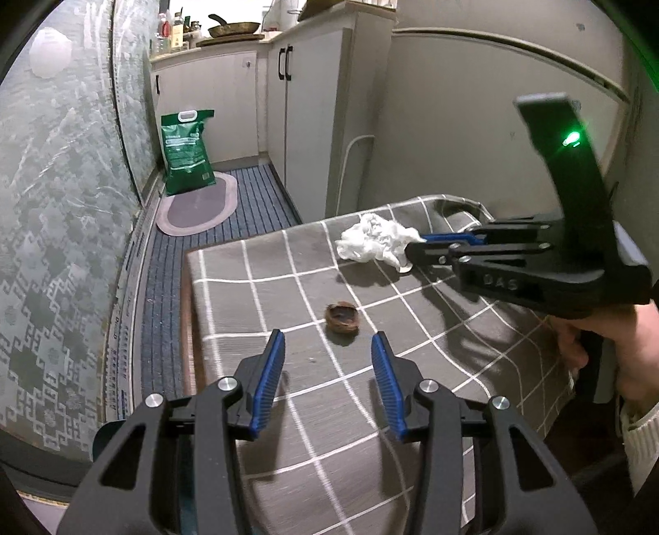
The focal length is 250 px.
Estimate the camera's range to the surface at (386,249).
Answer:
0.189 m
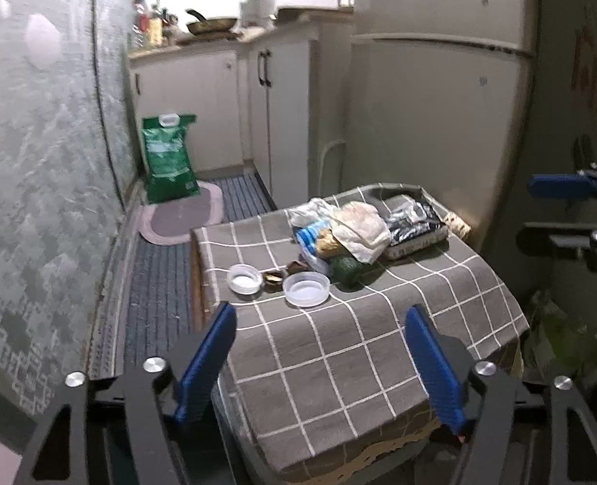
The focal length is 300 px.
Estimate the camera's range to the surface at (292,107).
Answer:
0.729 m
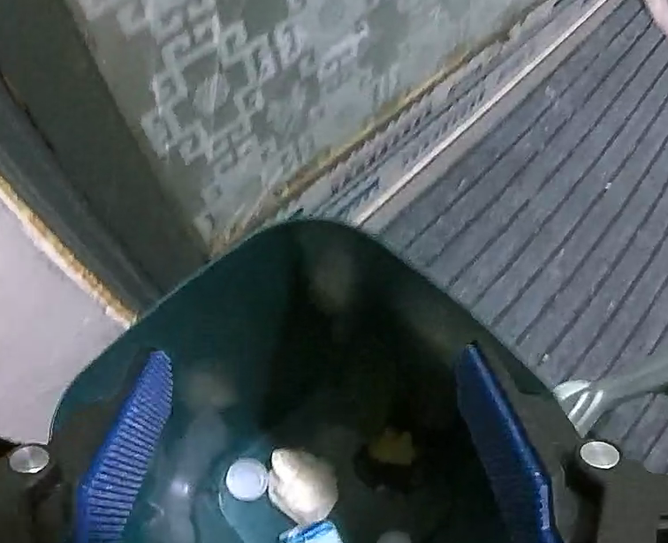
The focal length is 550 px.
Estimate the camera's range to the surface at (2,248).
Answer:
0.244 m
